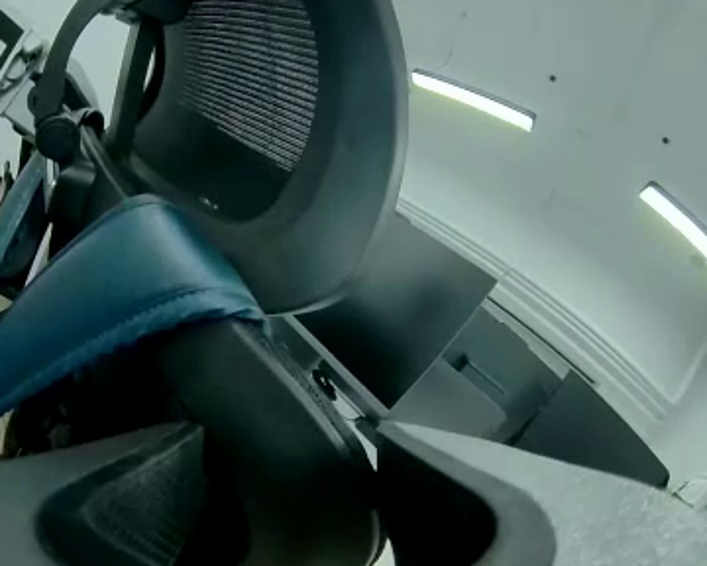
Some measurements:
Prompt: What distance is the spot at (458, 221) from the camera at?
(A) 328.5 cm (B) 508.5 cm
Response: (A) 328.5 cm

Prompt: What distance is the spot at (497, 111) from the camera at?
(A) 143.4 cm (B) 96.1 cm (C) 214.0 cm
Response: (C) 214.0 cm

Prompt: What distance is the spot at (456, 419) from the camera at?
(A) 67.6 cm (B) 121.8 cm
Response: (A) 67.6 cm

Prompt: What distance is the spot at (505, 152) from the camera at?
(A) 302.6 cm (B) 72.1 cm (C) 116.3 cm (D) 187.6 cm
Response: (A) 302.6 cm

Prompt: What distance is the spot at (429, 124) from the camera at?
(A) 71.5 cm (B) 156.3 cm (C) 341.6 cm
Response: (C) 341.6 cm

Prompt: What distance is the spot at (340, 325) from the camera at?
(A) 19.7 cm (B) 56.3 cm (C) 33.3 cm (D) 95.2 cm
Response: (B) 56.3 cm

